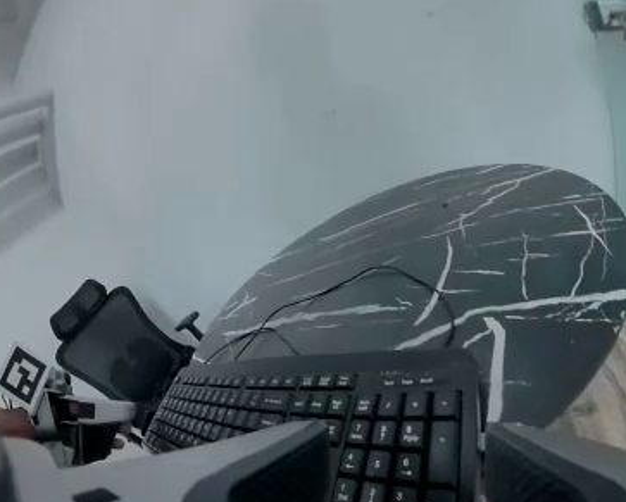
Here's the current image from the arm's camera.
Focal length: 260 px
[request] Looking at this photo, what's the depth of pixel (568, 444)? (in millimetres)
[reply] ~35 millimetres
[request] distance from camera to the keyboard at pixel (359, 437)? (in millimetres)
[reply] ~140 millimetres
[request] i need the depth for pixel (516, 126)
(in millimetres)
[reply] ~570 millimetres
